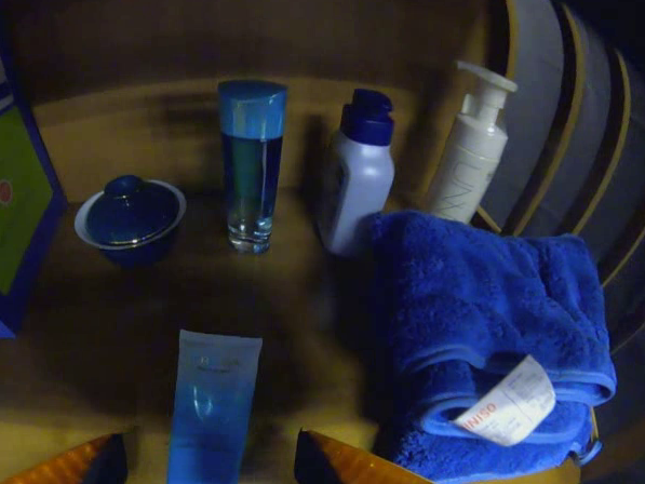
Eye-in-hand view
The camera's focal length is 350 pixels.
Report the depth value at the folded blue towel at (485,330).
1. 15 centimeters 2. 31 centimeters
1
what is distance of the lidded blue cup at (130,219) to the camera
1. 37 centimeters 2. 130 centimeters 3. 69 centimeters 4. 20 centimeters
4
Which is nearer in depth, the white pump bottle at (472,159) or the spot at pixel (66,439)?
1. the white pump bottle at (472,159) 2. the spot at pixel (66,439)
2
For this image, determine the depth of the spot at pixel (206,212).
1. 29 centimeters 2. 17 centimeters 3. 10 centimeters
1
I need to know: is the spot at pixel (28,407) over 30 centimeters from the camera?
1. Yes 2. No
2
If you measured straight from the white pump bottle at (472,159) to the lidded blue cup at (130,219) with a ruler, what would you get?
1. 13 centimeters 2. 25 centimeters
2
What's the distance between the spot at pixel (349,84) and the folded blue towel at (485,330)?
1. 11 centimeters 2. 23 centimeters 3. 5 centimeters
2
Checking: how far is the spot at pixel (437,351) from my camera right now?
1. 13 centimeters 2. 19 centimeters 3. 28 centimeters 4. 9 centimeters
1
